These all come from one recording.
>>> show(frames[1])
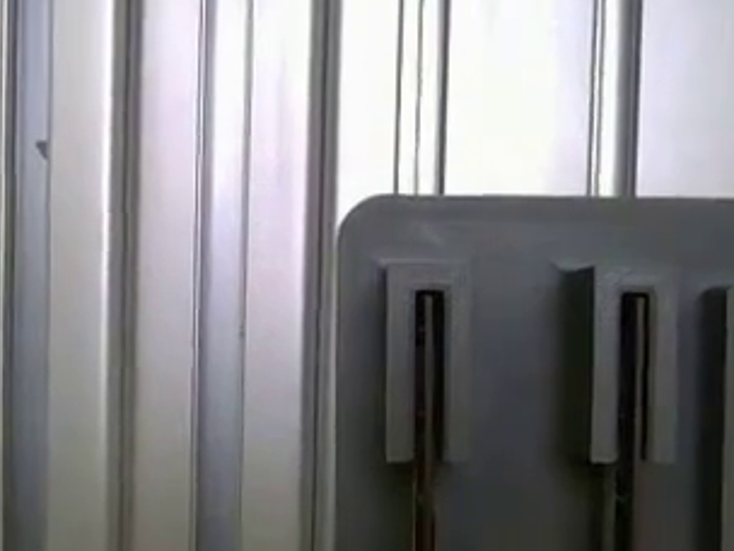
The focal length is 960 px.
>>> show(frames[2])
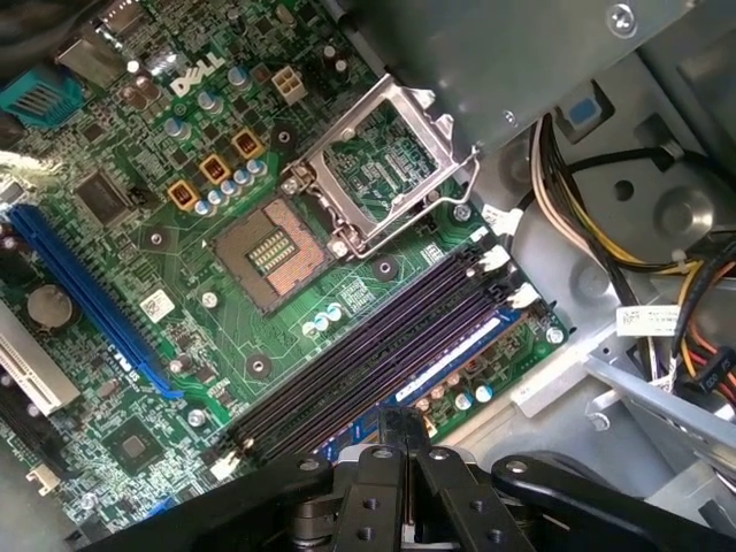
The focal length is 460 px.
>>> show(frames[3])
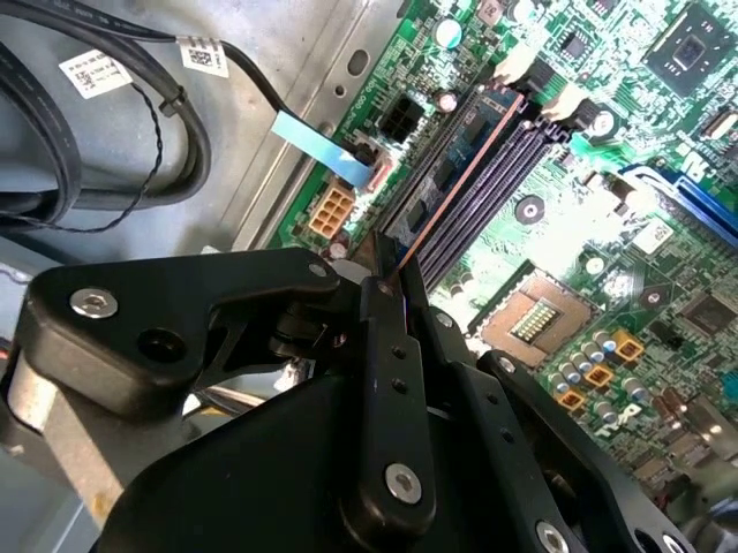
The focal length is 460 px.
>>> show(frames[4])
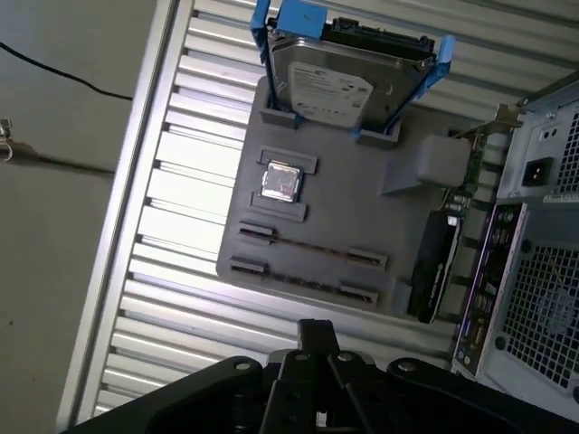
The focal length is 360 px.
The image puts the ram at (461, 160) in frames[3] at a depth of 16.5 cm.
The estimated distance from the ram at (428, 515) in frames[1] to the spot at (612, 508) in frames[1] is 3.5 cm.
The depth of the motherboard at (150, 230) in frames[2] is 20.9 cm.
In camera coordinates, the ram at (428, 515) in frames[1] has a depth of 18.0 cm.
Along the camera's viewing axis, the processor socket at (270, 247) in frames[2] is 21.0 cm out.
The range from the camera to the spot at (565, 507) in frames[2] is 9.1 cm.
